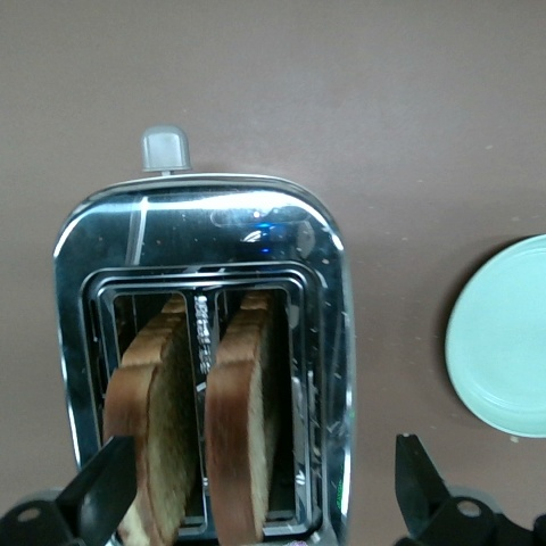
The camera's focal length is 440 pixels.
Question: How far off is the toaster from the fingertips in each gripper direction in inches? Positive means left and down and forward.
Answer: [+1.3, -3.0, +2.1]

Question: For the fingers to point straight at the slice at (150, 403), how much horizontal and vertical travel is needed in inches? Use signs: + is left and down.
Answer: [+2.1, -0.2]

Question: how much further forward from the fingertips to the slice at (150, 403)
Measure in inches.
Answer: 1.2

